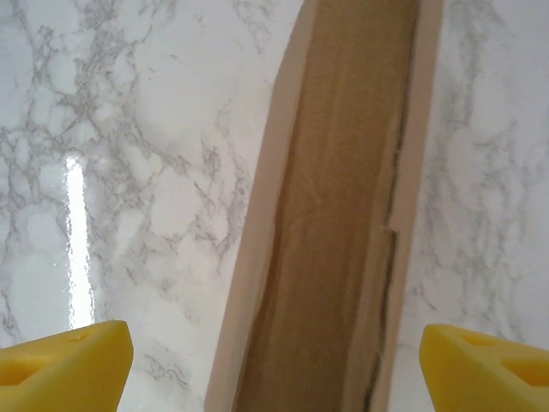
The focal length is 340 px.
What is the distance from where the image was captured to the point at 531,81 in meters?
0.348

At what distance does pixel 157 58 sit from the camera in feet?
0.993

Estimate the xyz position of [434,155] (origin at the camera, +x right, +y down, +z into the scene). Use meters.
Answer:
(0.154, -0.051, 0.322)

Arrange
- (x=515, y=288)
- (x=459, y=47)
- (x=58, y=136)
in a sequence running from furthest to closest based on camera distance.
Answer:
(x=459, y=47), (x=515, y=288), (x=58, y=136)

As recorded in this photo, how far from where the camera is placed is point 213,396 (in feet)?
0.870

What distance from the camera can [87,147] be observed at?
28.4 centimetres

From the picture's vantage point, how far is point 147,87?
0.298m

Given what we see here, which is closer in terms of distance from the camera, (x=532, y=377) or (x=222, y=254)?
(x=532, y=377)

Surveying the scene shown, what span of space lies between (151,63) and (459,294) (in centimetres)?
34.9

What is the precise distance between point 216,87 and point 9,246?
214mm

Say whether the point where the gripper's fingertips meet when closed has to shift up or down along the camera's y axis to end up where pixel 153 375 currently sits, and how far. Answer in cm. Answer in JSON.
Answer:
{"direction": "down", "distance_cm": 9.6}

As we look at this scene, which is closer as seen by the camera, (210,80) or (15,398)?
(15,398)

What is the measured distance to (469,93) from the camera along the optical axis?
0.337 metres

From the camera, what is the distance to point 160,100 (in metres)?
0.297

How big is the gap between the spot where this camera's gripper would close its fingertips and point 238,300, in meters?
0.192

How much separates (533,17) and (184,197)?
0.411 metres

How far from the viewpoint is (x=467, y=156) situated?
1.073 ft

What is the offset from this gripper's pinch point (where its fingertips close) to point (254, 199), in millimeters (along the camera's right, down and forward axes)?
(-18, -44, 200)

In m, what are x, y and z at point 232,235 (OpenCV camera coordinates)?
(-0.036, 0.023, 0.289)

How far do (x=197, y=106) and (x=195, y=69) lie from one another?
0.035m

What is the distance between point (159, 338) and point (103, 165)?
0.151 meters

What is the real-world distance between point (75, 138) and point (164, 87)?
8.7 cm

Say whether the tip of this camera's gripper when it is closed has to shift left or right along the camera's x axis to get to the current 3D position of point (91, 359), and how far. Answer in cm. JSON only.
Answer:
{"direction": "left", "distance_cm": 4.2}

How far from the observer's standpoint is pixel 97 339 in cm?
7.8

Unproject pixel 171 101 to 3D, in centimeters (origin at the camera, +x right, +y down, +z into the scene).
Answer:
(-9.1, -9.5, 29.8)

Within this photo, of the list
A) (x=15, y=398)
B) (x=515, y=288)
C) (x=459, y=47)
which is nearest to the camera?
(x=15, y=398)
